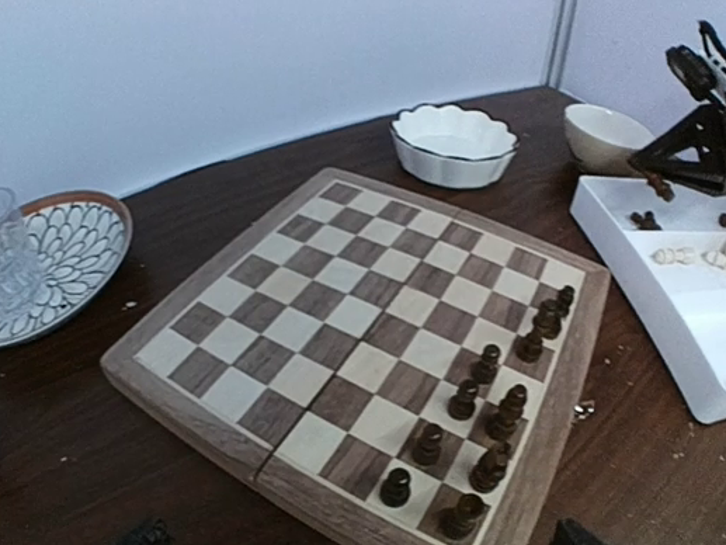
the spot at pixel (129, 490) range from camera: 0.243 m
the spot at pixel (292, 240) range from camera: 0.378 m
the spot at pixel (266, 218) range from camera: 0.402 m
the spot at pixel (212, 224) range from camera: 0.437 m
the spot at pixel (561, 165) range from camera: 0.544 m
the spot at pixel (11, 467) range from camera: 0.243 m
